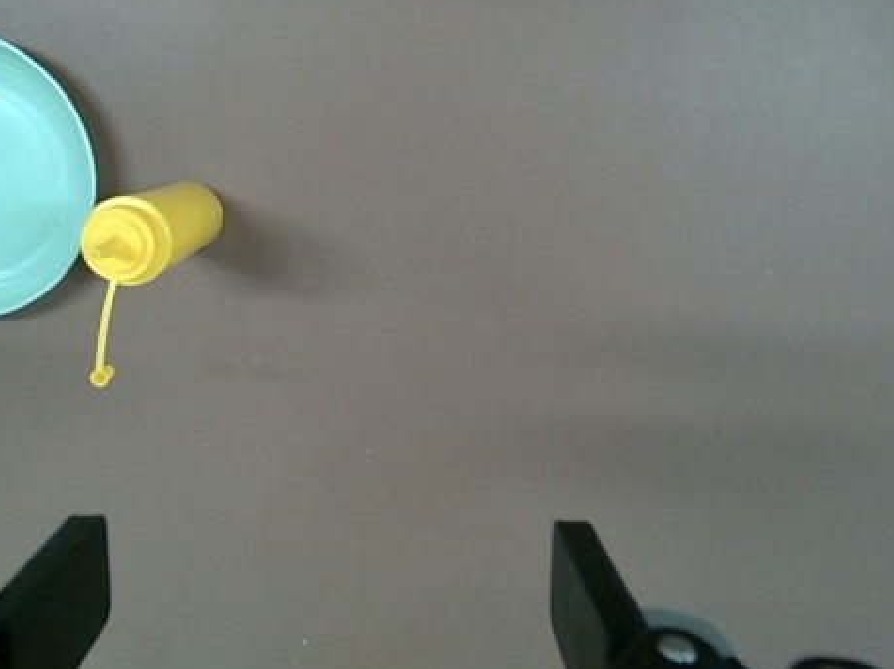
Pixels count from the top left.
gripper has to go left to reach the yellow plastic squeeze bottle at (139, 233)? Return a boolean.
True

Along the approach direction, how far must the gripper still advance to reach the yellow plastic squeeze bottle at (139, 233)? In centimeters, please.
23.0 cm or so.

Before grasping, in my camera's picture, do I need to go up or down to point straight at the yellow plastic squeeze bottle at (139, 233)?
Looks like up.

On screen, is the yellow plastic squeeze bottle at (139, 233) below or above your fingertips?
The yellow plastic squeeze bottle at (139, 233) appears above the fingertips in the picture.

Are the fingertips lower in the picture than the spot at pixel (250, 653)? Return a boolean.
False.

